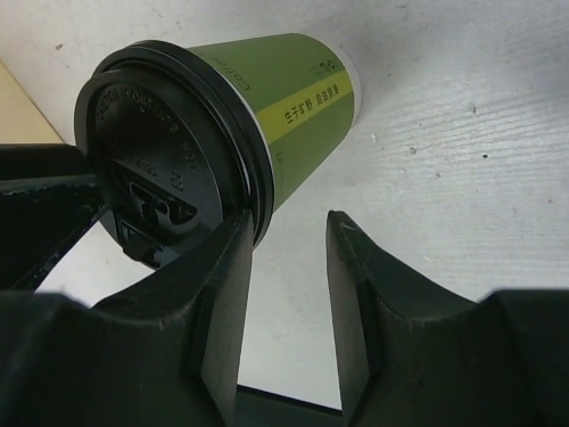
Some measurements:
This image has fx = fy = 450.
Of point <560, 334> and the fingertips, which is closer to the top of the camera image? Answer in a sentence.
The fingertips are nearer the top of the camera image than point <560, 334>.
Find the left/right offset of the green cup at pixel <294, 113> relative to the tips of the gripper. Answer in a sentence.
Relative to the jaws, the side-to-side position of the green cup at pixel <294, 113> is 0.2 centimetres right.
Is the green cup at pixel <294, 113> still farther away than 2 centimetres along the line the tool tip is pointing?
Yes
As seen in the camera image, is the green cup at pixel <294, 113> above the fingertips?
Yes.
